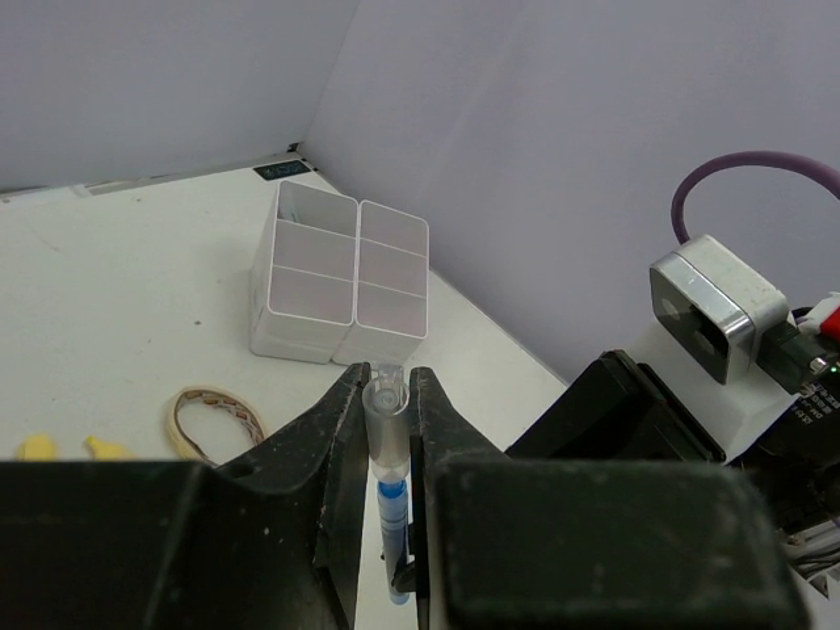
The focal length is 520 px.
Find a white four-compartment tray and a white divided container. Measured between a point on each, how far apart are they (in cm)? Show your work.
White four-compartment tray: pixel (339, 272), depth: about 59.3 cm
White divided container: pixel (305, 263), depth: about 58.0 cm
Gap across the image: about 3.8 cm
Depth gap = 59.3 - 58.0 = 1.3 cm
Total distance = sqrt(gap across the image^2 + depth gap^2) = sqrt(3.8^2 + 1.3^2) = 4.0 cm
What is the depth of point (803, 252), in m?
0.630
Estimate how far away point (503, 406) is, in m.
0.698
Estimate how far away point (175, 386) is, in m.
0.491
